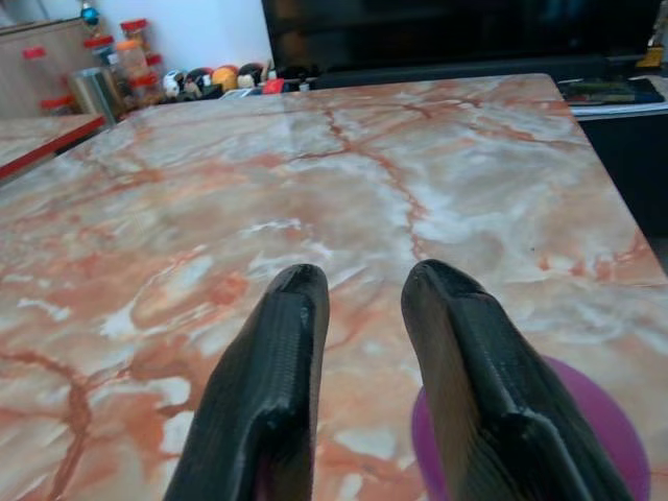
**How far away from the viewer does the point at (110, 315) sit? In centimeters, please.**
36.2 cm

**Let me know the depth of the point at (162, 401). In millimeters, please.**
280 mm

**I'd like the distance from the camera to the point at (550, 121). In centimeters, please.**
56.9 cm

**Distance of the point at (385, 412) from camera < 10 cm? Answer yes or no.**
no

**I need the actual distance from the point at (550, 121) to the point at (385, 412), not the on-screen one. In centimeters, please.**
49.2 cm

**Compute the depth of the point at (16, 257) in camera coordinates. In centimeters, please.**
47.1 cm

